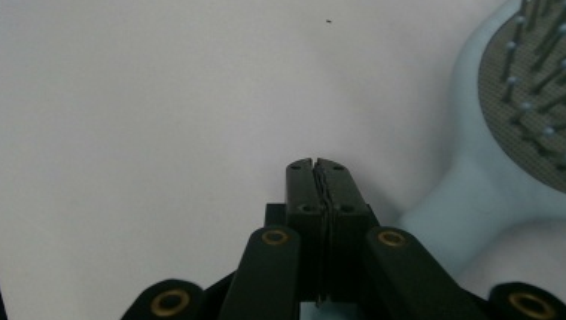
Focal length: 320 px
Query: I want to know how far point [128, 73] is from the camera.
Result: I'd estimate 6 inches.
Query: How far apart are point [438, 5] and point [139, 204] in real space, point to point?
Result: Approximately 6 inches.
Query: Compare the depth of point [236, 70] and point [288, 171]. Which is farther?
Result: That would be point [236, 70].
